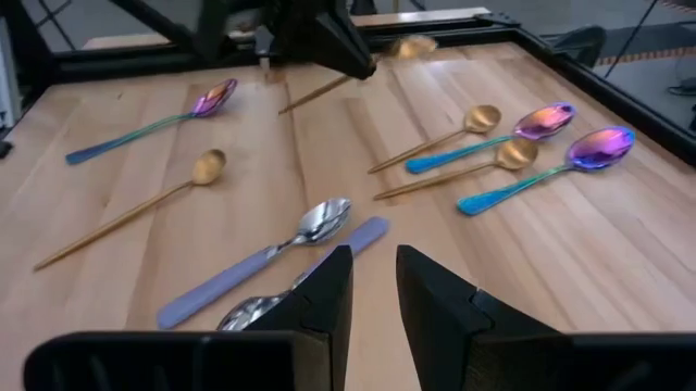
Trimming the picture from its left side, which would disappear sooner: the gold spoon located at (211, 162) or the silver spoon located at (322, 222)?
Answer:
the gold spoon
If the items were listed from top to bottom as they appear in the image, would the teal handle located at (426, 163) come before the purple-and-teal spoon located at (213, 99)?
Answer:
no
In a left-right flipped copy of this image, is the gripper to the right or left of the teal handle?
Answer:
right
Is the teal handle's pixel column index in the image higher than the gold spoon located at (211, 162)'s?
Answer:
yes
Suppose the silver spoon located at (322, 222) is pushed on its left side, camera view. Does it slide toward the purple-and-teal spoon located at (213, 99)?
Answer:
no
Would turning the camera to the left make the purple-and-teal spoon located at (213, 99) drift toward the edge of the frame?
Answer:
no
